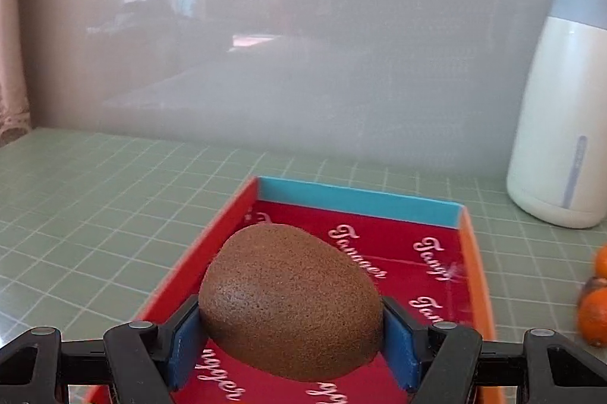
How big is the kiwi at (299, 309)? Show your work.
True span: about 5.6 cm
Endpoints: (210, 264), (378, 350)
Span in pixels = sqrt((378 - 210)^2 + (350 - 264)^2) = 189 px
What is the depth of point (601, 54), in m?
0.339
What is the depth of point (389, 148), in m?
0.563
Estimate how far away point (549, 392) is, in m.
0.066
